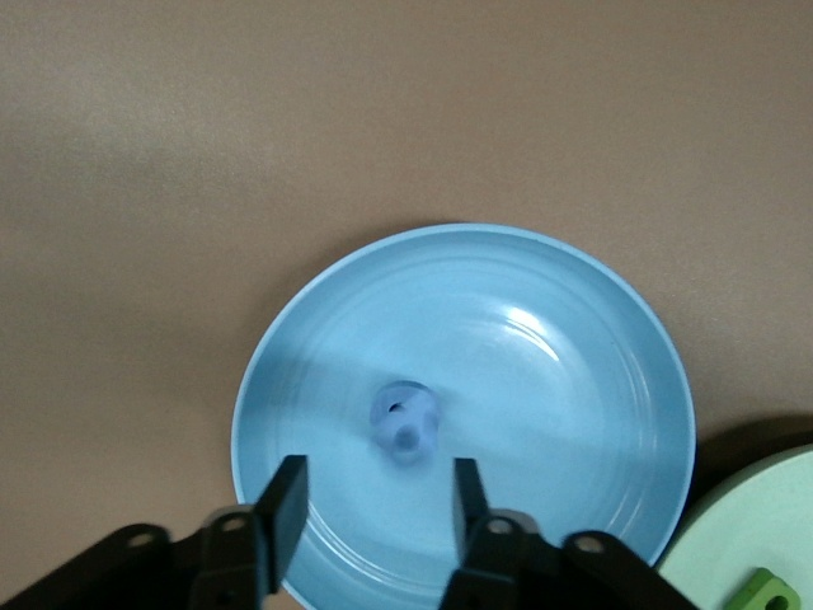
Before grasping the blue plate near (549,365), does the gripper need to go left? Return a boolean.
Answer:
false
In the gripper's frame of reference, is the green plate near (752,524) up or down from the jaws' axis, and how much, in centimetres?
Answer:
4.7 down
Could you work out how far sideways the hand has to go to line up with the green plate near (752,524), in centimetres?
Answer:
17.6 to the right
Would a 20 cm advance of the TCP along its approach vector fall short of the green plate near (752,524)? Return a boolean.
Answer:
false
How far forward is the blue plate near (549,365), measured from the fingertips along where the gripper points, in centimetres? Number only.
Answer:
6.3
